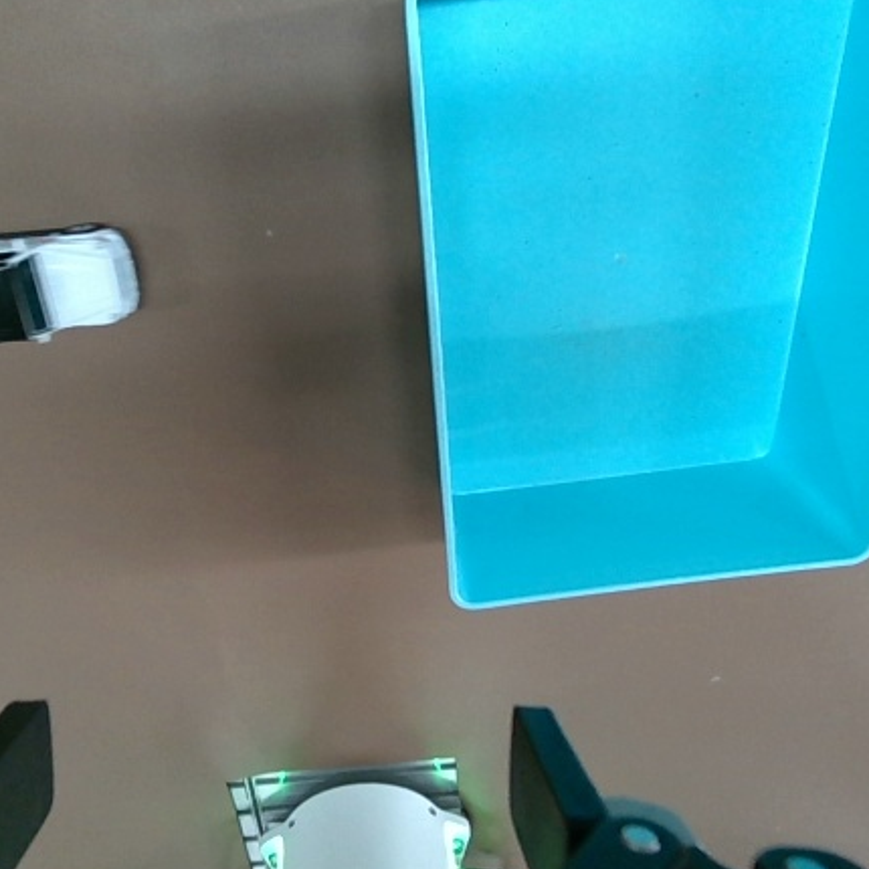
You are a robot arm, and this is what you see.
- How much should the end effector move right or left, up or down, and forward or back to get to the turquoise bin located at (696,166)?
- The end effector reaches the turquoise bin located at (696,166) with its fingertips after moving 20.6cm to the right, 17.8cm up and 27.8cm forward.
